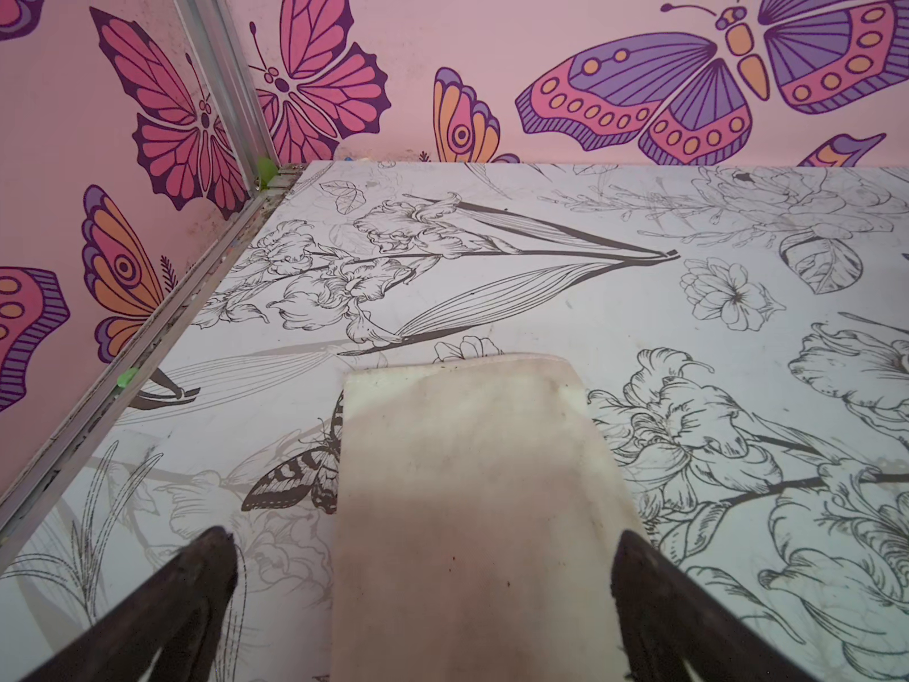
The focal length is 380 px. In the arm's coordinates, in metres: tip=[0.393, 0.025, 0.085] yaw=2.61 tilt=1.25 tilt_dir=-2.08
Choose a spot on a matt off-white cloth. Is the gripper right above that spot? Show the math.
Matt off-white cloth: pixel (462, 502)
Going straight down, the gripper lands at: (435, 611)
Error right in the picture ≈ 0.013 m
Error up in the picture ≈ 0.037 m
Picture right, in the arm's axes = (cos(yaw), sin(yaw)) = (cos(2.61), sin(2.61)) = (-0.862, 0.507)
Picture up, in the arm's axes = (-sin(yaw), cos(yaw)) = (-0.507, -0.862)
Move = error right × picture right + error up × picture up = 0.013 × (-0.862, 0.507) + 0.037 × (-0.507, -0.862) = (-0.030, -0.025) m
Goal = tip + move = (0.393, 0.025) + (-0.030, -0.025) = (0.363, 0.000) m
Length of the move = √((-0.030)² + (-0.025)²) = 0.039 m
Lined up (within 0.02 m)? 0.039 ≥ 0.02, so no
